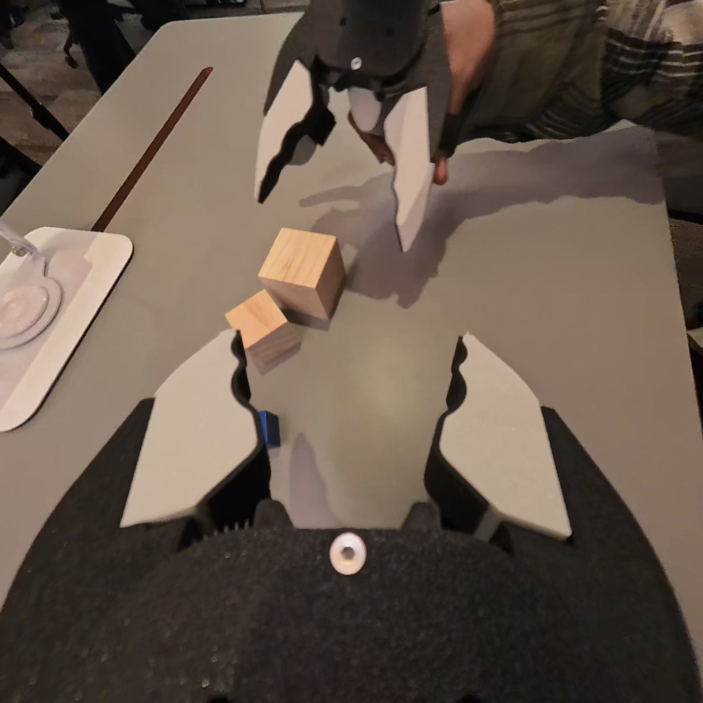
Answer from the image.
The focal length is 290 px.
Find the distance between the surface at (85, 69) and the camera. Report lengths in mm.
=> 2170 millimeters.
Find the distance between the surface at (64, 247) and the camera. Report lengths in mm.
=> 345 millimeters.
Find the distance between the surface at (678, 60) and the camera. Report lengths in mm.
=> 197 millimeters.
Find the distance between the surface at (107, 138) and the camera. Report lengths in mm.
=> 429 millimeters.
